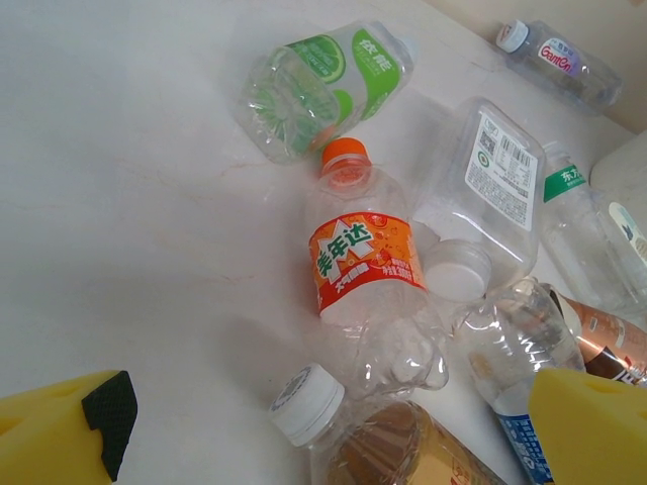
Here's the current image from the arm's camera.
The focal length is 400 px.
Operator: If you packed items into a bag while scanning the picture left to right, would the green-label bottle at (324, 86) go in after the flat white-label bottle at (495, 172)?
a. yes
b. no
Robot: b. no
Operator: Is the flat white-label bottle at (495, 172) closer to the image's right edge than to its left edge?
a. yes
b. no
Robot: a. yes
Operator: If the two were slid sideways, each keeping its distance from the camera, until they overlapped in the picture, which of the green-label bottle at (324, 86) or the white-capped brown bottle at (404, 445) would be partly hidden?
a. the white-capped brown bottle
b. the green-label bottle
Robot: b. the green-label bottle
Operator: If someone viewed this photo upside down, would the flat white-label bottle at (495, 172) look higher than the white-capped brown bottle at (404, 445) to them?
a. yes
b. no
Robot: b. no
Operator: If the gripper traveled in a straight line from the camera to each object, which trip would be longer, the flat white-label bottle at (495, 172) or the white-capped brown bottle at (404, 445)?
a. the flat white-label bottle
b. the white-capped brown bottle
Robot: a. the flat white-label bottle
